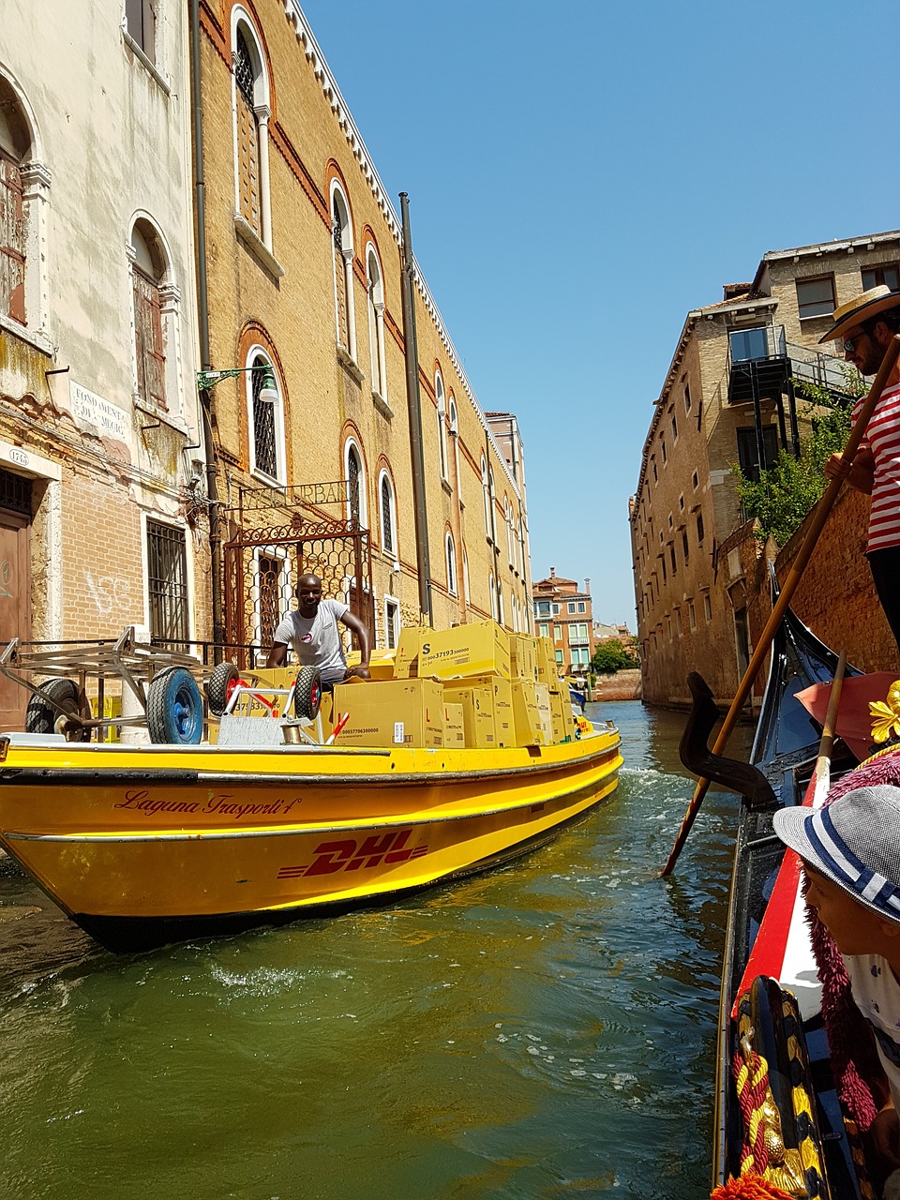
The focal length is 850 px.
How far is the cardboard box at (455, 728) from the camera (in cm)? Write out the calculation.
Edge pixels: (453, 702), (454, 749)
Physical size: about 32.8 cm
Size in the image = sqrt((454 - 453)^2 + (749 - 702)^2) = 47 px
Depth = focal length * physical size / size in the image = 850 * 32.8 / 47 = 593.2 cm
